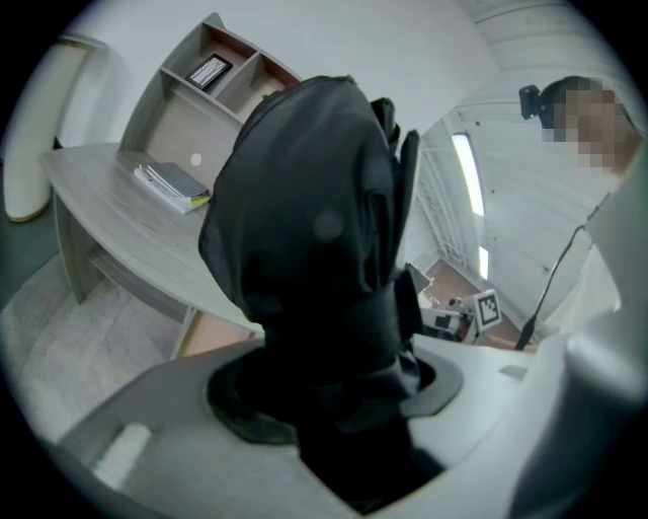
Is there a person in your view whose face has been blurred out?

Yes, a person with a pixelated face is at the upper right.

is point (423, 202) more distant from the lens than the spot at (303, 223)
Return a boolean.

True

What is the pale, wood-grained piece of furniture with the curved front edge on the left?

A desk

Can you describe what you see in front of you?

A large black fabric-covered object fills the middle of the view, with a light wooden desk with shelves and a small stack of books to the left, and a person with a pixelated face to the right.

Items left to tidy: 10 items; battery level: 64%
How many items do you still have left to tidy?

10 items

